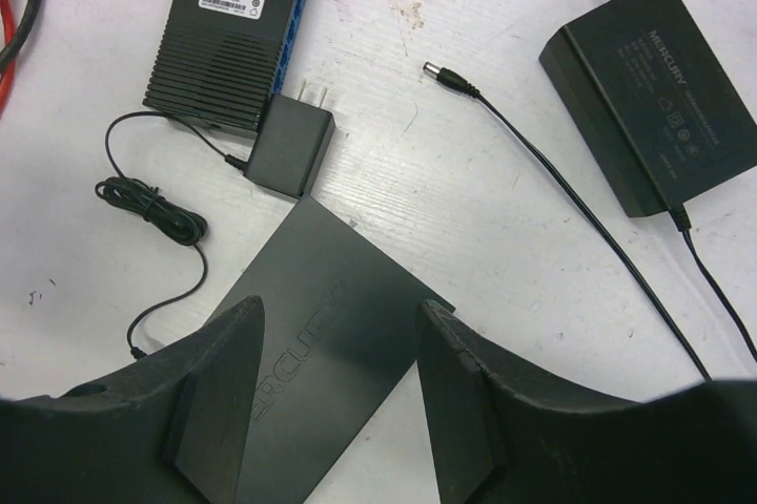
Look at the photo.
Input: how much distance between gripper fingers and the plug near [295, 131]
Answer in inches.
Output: ~4.9 in.
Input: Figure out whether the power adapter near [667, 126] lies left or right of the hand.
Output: Right.
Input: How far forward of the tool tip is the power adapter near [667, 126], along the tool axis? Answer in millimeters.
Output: ~104 mm.
